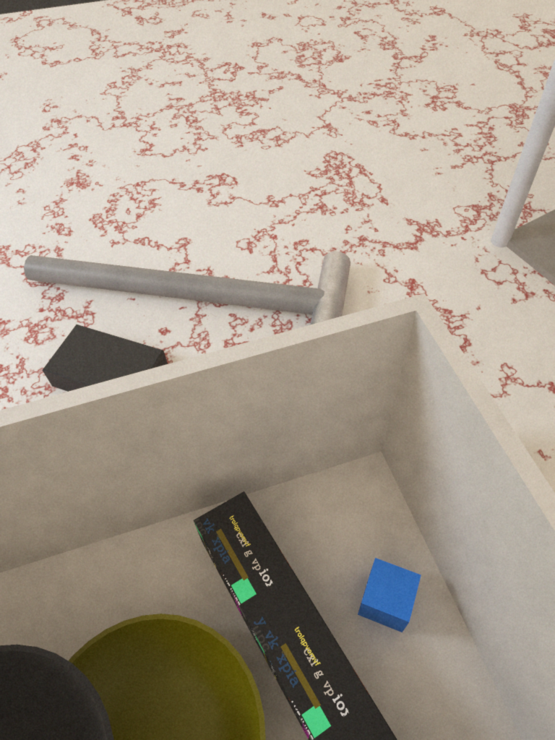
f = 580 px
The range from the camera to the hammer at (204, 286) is 21.1in.
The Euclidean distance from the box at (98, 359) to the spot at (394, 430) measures 9.9in.
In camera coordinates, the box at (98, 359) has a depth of 19.2in.
